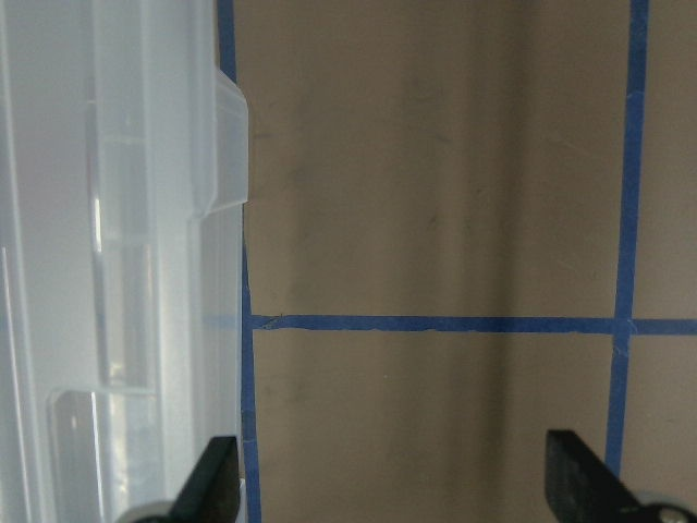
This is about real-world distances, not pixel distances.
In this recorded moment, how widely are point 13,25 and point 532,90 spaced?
9.92 inches

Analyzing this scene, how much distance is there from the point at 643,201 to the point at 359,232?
0.168 meters

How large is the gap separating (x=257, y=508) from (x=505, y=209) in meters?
0.265

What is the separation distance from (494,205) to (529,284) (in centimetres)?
5.4

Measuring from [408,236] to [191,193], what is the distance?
184 millimetres

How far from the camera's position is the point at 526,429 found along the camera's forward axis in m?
0.324

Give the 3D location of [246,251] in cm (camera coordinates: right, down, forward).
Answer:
(-7.0, -0.4, 32.6)

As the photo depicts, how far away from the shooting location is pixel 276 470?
0.348 metres

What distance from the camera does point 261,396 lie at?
1.119 ft

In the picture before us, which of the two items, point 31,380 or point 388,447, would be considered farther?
point 388,447

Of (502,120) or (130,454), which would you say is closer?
(130,454)

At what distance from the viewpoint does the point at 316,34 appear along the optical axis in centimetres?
30.1

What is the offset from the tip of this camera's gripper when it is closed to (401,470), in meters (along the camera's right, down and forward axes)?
(0.020, 0.083, 0.179)

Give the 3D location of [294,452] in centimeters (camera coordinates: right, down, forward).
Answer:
(-4.1, 13.3, 34.5)

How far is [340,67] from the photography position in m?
0.302

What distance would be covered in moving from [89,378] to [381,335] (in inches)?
7.62

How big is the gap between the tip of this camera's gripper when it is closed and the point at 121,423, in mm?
87

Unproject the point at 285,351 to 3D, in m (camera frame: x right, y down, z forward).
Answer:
(-0.046, 0.062, 0.334)

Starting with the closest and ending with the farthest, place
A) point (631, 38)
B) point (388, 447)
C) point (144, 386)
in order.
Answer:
point (144, 386) → point (631, 38) → point (388, 447)

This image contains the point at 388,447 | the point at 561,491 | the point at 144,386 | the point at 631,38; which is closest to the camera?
the point at 561,491

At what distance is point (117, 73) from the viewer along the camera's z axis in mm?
145

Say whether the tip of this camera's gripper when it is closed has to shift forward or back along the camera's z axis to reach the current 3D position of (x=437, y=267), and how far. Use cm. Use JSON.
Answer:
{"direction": "forward", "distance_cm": 15.5}

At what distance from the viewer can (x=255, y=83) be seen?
30.9 cm

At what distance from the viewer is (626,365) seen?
1.019ft

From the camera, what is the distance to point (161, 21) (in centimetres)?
14.3

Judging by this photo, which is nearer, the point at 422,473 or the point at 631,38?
the point at 631,38

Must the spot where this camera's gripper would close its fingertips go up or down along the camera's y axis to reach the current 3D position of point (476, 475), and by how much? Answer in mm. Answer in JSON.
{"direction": "down", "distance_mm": 84}
